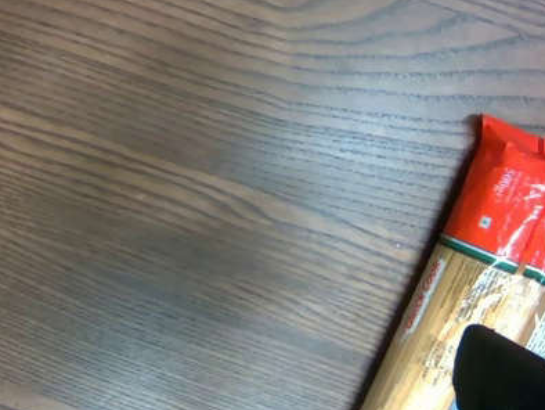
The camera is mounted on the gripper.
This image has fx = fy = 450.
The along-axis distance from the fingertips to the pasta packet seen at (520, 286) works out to 4.2 in.
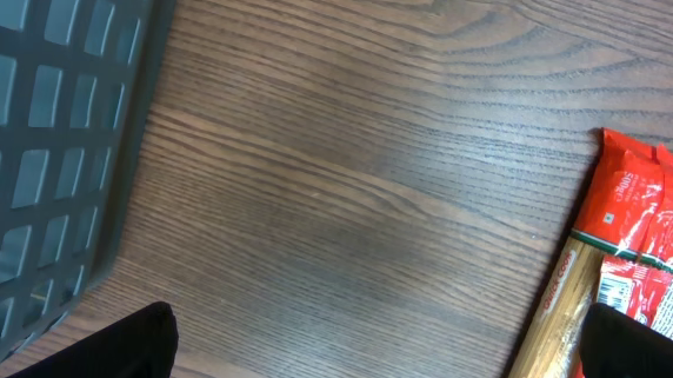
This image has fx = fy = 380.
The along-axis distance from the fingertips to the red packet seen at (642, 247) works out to 4.2 in.
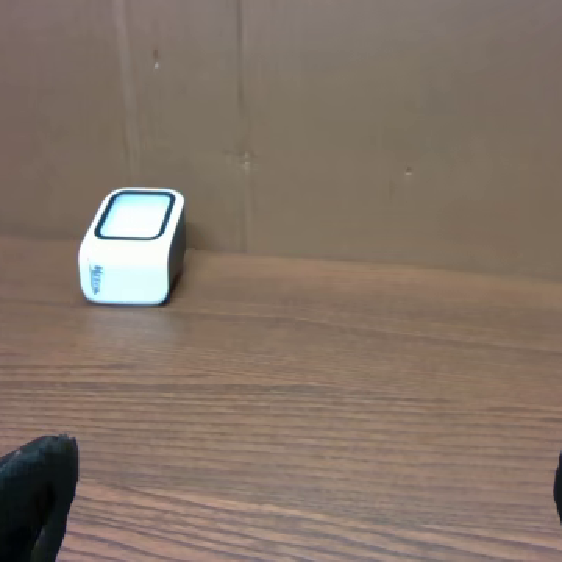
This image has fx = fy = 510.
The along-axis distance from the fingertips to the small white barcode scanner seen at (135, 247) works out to 15.5 in.
